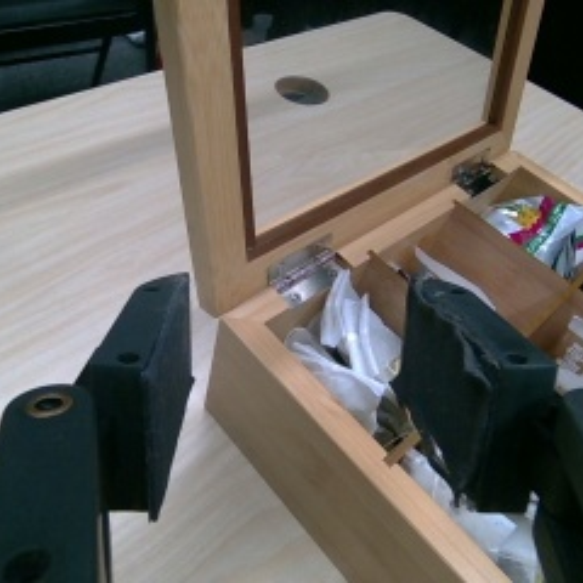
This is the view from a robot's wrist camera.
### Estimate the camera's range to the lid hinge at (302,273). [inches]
8.9

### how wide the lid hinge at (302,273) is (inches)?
0.8

